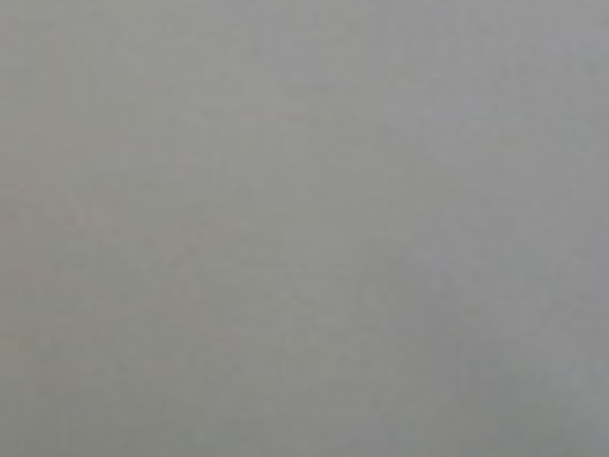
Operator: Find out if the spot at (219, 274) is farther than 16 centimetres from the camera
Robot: Yep.
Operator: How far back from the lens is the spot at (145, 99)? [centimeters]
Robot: Roughly 23.2 centimetres.
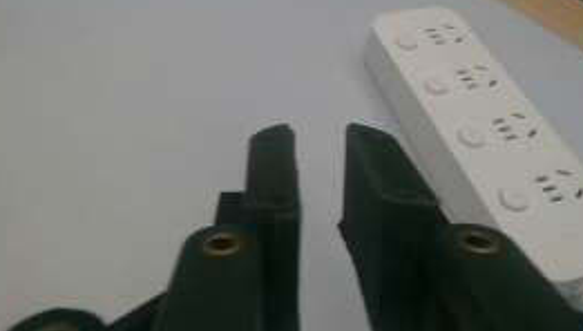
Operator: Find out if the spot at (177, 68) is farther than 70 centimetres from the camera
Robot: Nope.
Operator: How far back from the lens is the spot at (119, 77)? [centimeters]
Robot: Roughly 32.3 centimetres.
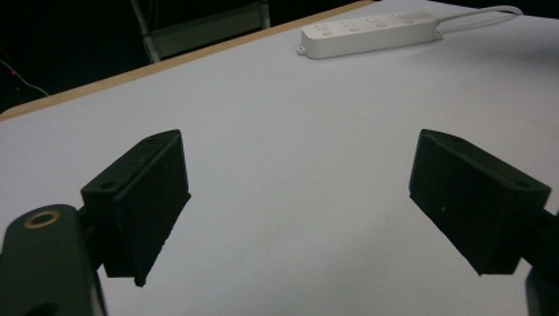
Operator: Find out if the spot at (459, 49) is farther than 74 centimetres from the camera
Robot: Nope.
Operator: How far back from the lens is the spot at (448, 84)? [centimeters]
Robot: Roughly 34.4 centimetres.
